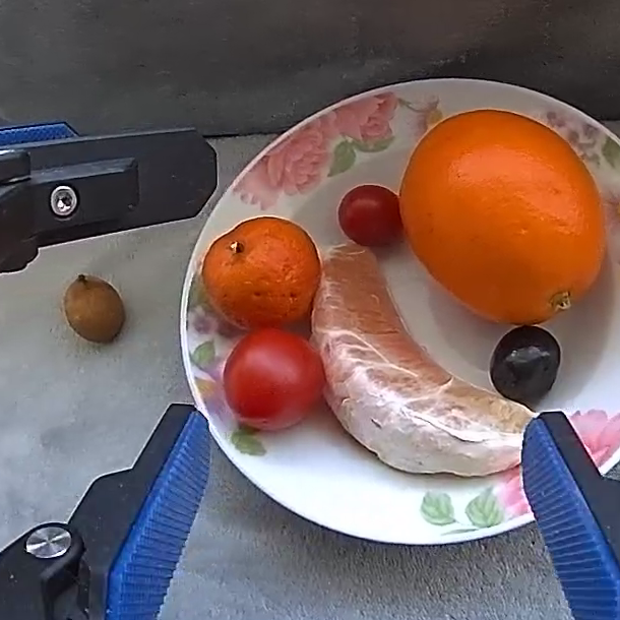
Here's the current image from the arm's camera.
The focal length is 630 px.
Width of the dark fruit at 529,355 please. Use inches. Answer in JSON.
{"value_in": 0.9}

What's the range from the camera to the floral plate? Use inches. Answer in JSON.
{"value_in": 7.6}

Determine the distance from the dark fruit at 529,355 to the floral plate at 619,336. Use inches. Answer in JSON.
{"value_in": 1.3}

